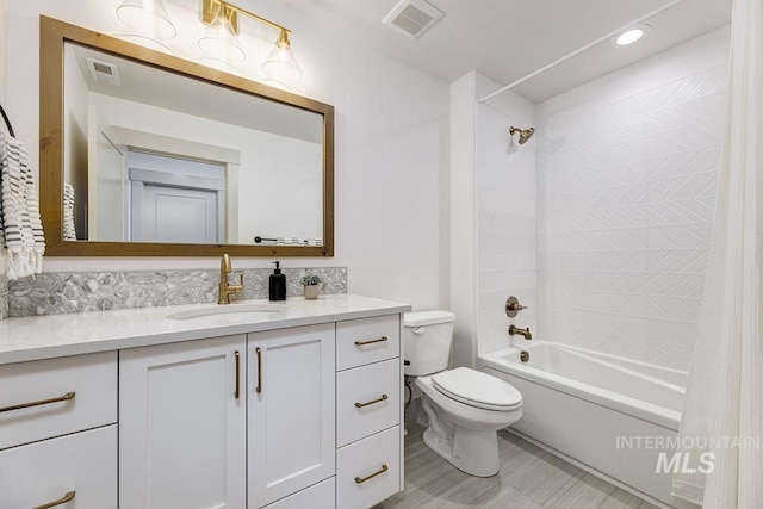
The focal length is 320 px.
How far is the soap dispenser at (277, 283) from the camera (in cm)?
153.8
